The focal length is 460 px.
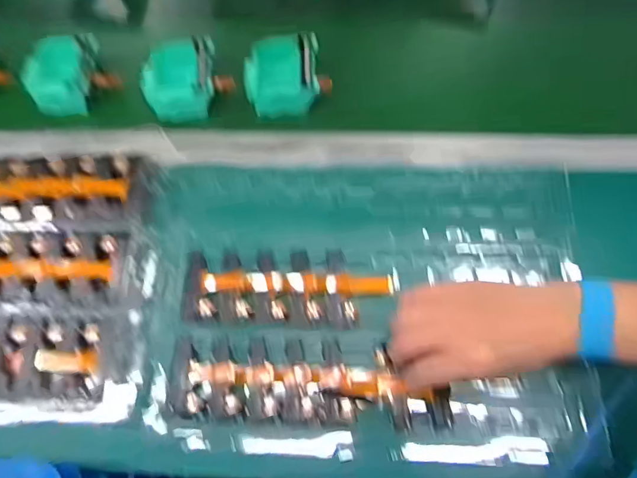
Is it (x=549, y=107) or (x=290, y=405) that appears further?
(x=549, y=107)

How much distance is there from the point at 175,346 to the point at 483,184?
33.0 centimetres

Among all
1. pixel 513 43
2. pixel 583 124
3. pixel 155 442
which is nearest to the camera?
pixel 155 442

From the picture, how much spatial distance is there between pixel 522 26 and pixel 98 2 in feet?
2.287

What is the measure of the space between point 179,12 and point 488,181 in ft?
1.511

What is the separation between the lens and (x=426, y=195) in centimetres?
46.1

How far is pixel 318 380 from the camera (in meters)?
0.395

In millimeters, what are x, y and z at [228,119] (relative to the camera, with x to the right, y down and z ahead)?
(-107, -142, 549)

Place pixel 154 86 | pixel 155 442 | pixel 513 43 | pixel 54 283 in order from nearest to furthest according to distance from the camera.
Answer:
1. pixel 155 442
2. pixel 54 283
3. pixel 154 86
4. pixel 513 43

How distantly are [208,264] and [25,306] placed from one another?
166mm

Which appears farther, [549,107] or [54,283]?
[549,107]

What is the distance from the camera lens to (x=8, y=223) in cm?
44.7

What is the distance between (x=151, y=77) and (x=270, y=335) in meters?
0.314

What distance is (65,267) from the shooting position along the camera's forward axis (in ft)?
1.410

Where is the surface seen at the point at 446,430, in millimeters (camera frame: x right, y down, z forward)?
(105, 157, 370)

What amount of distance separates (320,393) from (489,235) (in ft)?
0.708

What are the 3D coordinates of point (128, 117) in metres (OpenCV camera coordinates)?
(-0.237, -0.151, 0.577)

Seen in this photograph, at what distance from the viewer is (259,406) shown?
0.393m

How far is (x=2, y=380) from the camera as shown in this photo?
40.4 cm

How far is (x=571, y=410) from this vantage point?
38.0 centimetres

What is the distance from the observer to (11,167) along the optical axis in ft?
1.529

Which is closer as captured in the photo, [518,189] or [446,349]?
[446,349]

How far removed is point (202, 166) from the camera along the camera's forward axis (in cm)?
47.0
